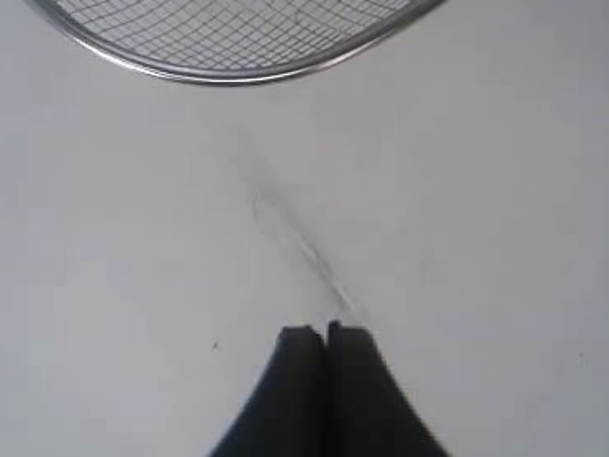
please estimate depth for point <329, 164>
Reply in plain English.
In camera coordinates, point <329, 164> has a depth of 34.8 centimetres.
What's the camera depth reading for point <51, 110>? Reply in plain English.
The camera sees point <51, 110> at a depth of 35.1 centimetres.
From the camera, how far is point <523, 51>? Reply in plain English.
The range from the camera to point <523, 51> is 33.8 centimetres.
